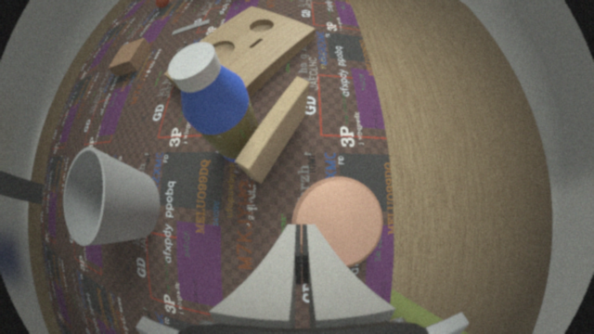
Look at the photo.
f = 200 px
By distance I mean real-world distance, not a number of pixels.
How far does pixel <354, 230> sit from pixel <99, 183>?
297 mm.

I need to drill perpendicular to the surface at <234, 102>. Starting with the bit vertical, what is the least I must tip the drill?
65°.

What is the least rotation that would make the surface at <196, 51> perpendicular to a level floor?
90°.

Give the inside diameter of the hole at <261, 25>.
38 mm.

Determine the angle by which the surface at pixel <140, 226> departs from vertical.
4°.

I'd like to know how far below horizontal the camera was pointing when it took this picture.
76°.

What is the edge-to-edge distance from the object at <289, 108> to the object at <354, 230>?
43 mm.

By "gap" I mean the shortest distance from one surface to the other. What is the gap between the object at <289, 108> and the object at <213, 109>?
8 mm.

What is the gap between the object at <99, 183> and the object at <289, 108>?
117 mm.

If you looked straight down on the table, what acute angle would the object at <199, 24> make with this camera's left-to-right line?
10°.

